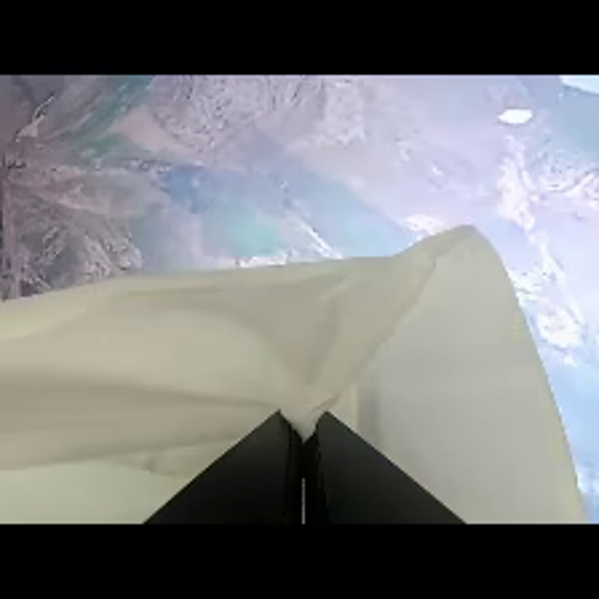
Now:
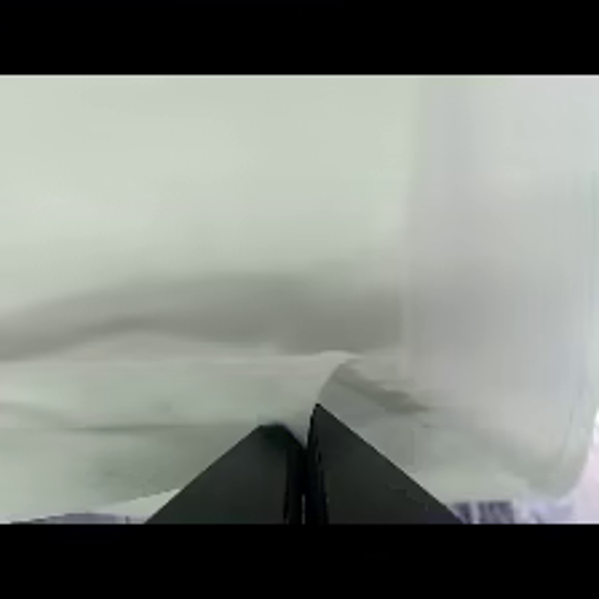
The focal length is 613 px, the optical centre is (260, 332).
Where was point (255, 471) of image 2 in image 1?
on the gripper
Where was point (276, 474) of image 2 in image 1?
on the gripper
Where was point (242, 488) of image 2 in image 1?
on the gripper
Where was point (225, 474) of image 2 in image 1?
on the gripper
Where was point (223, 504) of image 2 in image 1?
on the gripper
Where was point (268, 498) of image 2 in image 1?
on the gripper
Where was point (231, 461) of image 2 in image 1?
on the gripper
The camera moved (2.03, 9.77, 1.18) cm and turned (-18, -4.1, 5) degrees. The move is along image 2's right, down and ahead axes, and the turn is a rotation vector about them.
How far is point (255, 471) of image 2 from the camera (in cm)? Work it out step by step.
Same point in image 1: it moves with the camera, so can't triangulate
Estimated depth ~ 11.7 cm
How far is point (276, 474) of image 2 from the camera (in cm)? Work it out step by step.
Same point in image 1: it moves with the camera, so can't triangulate
Estimated depth ~ 12.0 cm
